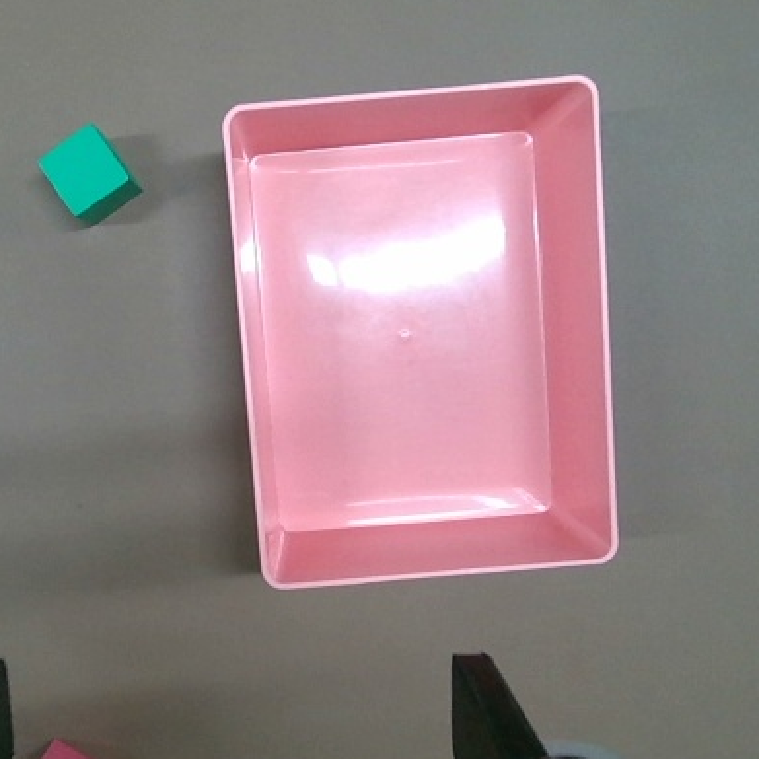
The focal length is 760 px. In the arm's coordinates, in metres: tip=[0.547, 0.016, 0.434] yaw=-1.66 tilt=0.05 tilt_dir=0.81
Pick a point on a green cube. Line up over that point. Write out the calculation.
Green cube: pixel (84, 166)
Spot straight below the gripper: (284, 423)
Gap right in the picture ≈ -0.139 m
Gap up in the picture ≈ 0.191 m
Picture right, in the arm's axes = (cos(yaw), sin(yaw)) = (cos(-1.66), sin(-1.66)) = (-0.089, -0.996)
Picture up, in the arm's axes = (-sin(yaw), cos(yaw)) = (0.996, -0.089)
Move = gap right × picture right + gap up × picture up = -0.139 × (-0.089, -0.996) + 0.191 × (0.996, -0.089) = (0.203, 0.121) m
Target = tip + move = (0.547, 0.016) + (0.203, 0.121) = (0.750, 0.137) m
Length of the move = √(0.203² + 0.121²) = 0.236 m
Lined up already (within 0.02 m)? 0.236 ≥ 0.02, so no
